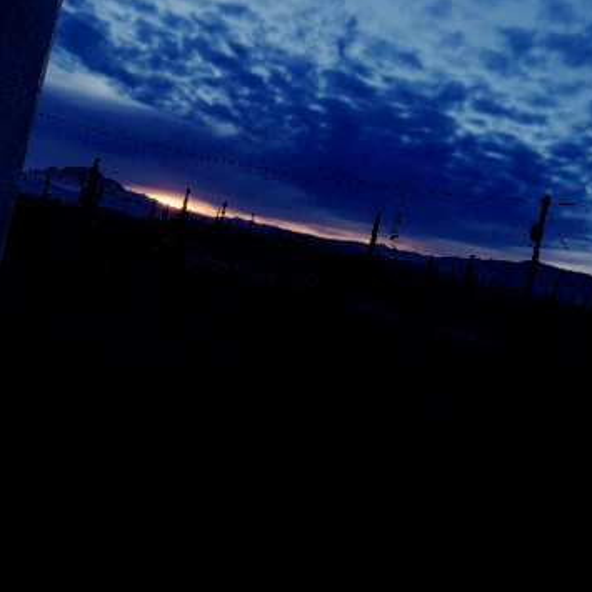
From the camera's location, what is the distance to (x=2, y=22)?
992 mm

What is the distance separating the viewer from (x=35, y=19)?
111 cm

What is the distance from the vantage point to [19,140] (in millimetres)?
1194

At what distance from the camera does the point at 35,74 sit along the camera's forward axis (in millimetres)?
1184
